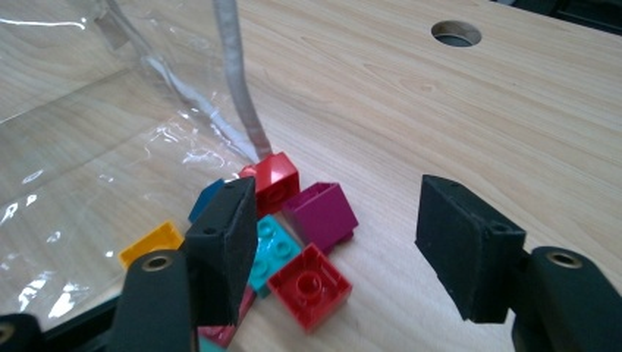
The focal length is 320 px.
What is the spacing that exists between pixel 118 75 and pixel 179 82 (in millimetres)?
64

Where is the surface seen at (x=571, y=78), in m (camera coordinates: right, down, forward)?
(0.228, -0.086, 0.277)

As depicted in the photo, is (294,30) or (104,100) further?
(294,30)

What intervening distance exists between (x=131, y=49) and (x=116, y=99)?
7.6cm

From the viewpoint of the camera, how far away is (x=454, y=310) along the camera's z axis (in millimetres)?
170

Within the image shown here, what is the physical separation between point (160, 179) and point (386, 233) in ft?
0.52

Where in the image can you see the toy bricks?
[294,242]

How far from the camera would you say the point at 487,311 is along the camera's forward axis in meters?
0.07

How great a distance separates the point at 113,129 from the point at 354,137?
0.630 ft

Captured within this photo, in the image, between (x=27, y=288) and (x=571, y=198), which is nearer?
(x=27, y=288)

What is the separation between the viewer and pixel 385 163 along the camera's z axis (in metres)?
0.23

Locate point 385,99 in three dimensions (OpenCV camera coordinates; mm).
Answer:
(62, -65, 267)

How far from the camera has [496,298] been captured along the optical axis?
72mm

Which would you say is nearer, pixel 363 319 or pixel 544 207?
pixel 363 319

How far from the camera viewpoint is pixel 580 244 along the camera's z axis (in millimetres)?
190

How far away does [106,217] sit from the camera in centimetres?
20.8

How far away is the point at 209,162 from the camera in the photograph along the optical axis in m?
0.23

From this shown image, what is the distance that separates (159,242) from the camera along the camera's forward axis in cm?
17.6
